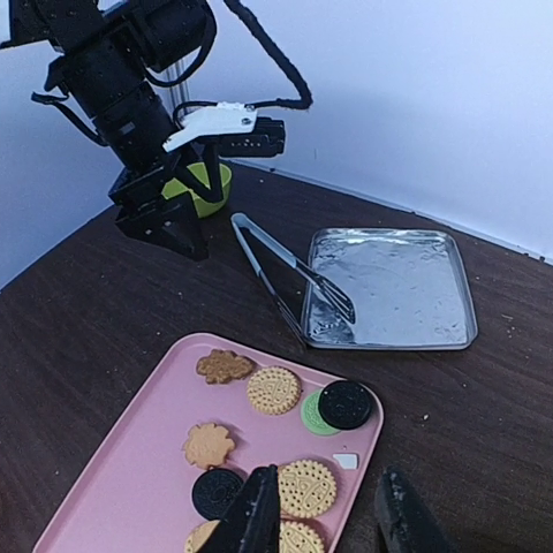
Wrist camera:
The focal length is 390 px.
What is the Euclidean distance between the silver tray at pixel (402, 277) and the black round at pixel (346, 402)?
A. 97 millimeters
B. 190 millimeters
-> B
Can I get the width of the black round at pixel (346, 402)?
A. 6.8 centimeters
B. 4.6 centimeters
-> B
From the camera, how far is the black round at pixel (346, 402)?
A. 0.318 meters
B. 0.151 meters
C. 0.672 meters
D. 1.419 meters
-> A
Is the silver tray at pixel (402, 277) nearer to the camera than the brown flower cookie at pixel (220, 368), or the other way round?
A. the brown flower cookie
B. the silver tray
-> A
